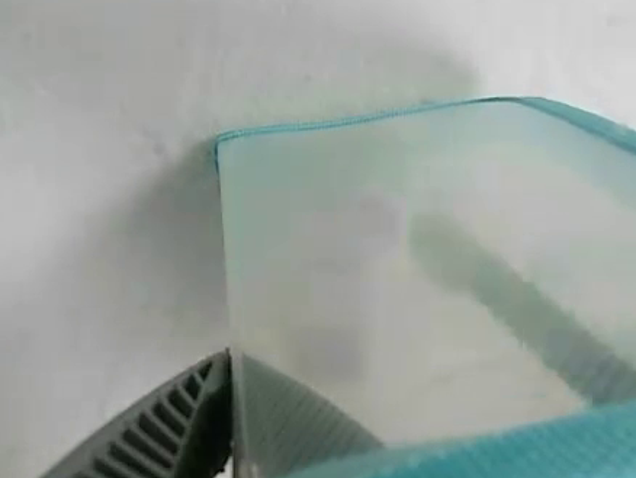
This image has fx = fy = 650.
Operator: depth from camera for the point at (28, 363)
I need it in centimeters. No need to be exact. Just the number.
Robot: 26
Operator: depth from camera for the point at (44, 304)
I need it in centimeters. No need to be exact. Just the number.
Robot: 26
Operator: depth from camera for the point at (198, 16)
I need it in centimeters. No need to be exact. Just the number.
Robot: 27
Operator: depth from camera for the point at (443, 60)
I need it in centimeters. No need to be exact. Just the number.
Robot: 29
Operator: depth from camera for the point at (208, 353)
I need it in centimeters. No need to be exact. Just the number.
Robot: 27
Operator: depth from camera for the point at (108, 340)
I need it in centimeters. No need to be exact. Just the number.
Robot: 27
